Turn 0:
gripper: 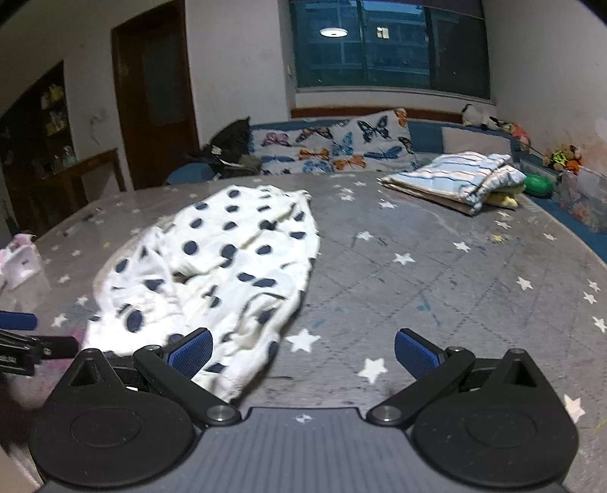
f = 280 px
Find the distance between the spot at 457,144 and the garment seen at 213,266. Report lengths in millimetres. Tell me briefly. Best guess: 2005 millimetres.
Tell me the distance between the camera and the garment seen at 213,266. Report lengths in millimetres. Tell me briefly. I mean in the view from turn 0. Around 313 millimetres.
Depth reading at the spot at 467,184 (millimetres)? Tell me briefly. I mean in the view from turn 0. I'd estimate 387 millimetres.
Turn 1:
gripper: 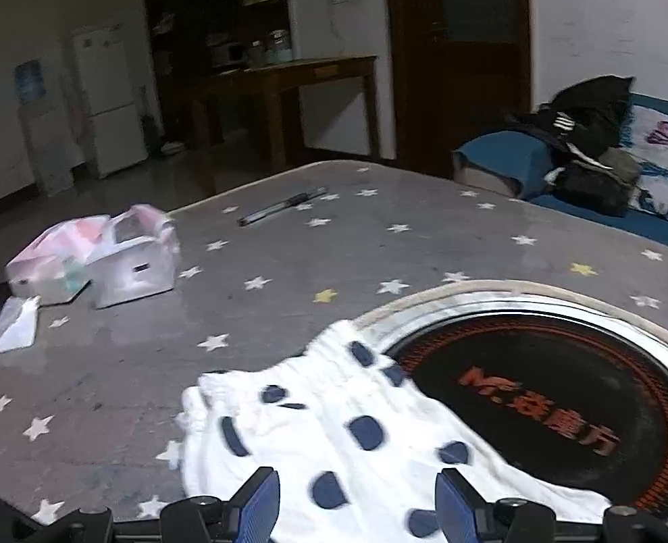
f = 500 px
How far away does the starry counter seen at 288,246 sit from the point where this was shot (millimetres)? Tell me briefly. 553 millimetres or so.
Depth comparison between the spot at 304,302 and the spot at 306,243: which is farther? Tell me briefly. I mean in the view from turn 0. The spot at 306,243.
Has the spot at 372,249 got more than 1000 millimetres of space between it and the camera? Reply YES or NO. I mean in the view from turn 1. NO
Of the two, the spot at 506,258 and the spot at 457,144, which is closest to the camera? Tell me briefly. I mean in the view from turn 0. The spot at 506,258 is nearer.
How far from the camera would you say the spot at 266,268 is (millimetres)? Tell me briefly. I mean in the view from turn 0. Roughly 306 millimetres from the viewpoint.
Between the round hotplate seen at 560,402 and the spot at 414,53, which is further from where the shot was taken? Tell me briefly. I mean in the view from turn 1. Looks like the spot at 414,53.
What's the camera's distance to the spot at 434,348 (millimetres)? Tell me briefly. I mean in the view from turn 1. Approximately 369 millimetres.
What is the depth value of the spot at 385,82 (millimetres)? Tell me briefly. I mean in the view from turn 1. The camera is 2742 millimetres from the spot at 385,82.
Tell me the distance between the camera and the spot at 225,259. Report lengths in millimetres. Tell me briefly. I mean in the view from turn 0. Estimated at 325 millimetres.
